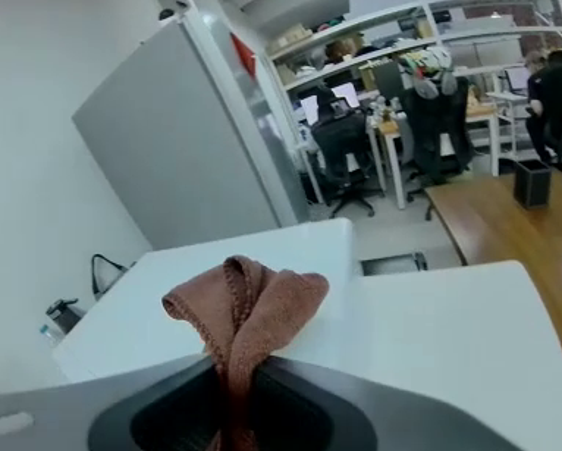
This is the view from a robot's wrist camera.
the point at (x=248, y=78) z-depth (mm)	601
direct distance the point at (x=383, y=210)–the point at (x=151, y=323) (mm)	2279
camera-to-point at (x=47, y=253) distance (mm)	486
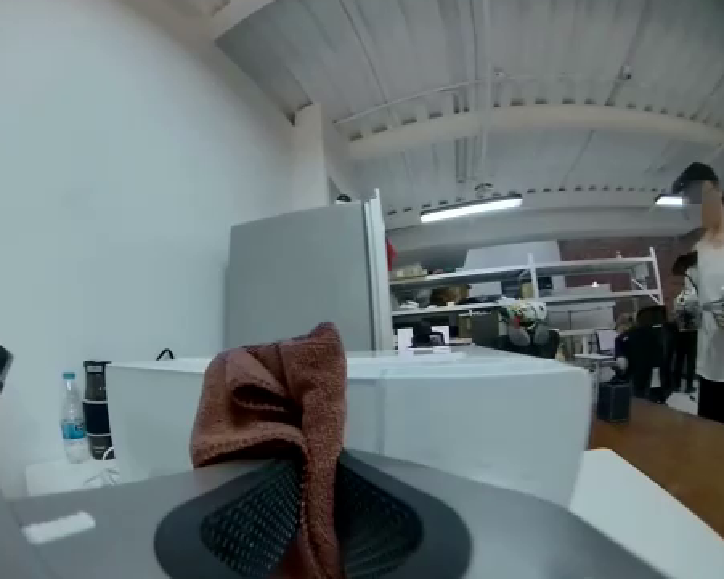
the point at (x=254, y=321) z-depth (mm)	743
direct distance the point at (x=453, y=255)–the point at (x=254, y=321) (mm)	3835
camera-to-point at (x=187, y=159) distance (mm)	800
